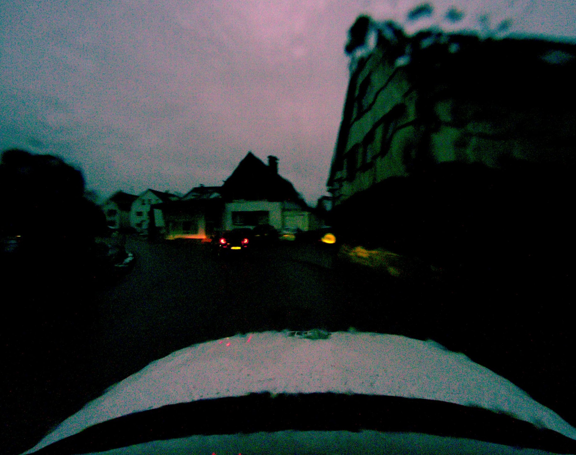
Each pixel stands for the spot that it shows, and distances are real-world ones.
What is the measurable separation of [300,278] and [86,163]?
8.05 metres

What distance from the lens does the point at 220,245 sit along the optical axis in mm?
15304

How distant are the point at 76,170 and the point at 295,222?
68.2ft

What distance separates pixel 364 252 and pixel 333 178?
17.8 metres

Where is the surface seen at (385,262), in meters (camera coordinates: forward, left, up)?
(8.22, -3.05, -1.09)

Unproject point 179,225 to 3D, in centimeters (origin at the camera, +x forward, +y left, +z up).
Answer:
(3506, 1363, 20)

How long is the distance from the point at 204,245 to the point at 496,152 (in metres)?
30.5

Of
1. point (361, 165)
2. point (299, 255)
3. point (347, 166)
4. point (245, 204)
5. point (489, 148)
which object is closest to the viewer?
point (489, 148)

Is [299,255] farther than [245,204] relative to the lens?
No

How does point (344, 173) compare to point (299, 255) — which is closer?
point (344, 173)

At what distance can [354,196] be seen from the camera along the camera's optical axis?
11420mm

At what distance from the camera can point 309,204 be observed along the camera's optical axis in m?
28.6

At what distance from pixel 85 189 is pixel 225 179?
2132 centimetres

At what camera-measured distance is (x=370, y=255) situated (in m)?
9.39

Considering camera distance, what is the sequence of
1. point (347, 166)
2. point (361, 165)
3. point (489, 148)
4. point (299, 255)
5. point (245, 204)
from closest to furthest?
point (489, 148) < point (361, 165) < point (347, 166) < point (299, 255) < point (245, 204)

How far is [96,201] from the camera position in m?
9.84

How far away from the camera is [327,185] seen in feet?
90.0

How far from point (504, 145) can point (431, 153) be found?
1.89 metres

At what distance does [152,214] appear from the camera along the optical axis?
38972mm

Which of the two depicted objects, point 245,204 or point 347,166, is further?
point 245,204

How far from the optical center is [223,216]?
3099cm

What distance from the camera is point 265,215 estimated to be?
2982 centimetres

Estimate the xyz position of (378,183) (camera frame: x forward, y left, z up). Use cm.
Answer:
(873, -300, 143)
